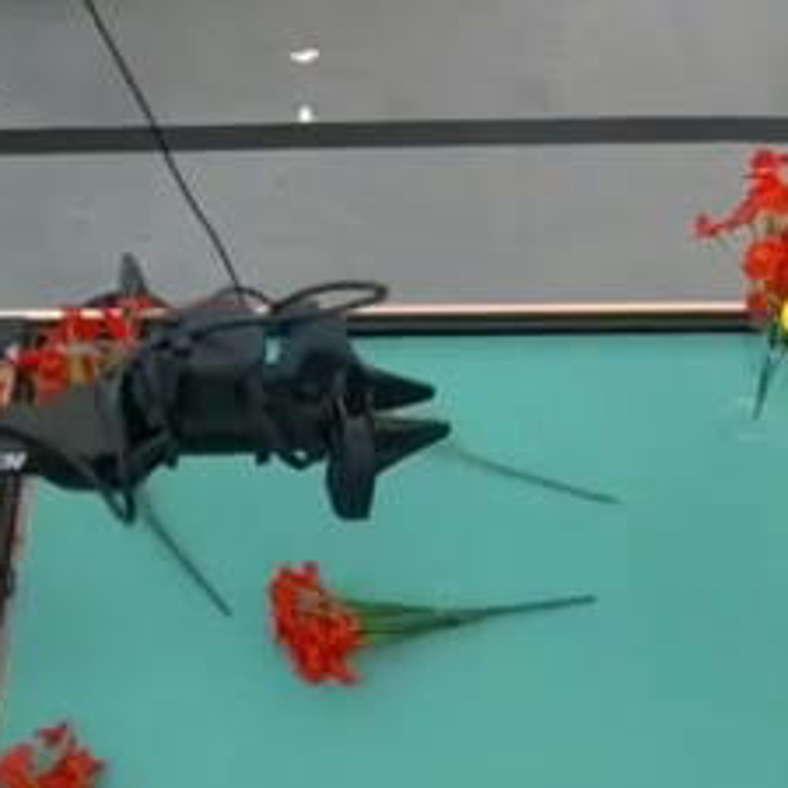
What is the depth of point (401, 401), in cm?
89.3
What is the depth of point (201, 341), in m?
0.736
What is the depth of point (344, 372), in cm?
87.3
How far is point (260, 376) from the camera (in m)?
0.825
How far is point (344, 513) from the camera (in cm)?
79.5
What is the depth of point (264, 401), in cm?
80.2
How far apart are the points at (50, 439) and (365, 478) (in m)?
0.214
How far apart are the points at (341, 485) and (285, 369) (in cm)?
9.9
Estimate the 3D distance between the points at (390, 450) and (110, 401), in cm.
20.6
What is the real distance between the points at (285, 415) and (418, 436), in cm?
10.2
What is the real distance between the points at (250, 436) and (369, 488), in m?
0.099
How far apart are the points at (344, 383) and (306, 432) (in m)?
0.075
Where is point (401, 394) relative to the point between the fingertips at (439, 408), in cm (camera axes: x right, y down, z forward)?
-3.1, -1.2, 1.2
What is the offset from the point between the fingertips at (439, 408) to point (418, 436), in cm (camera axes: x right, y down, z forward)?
-1.6, 2.4, -3.4
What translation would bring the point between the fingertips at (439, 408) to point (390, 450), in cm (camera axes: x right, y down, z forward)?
-3.7, 3.4, -3.5
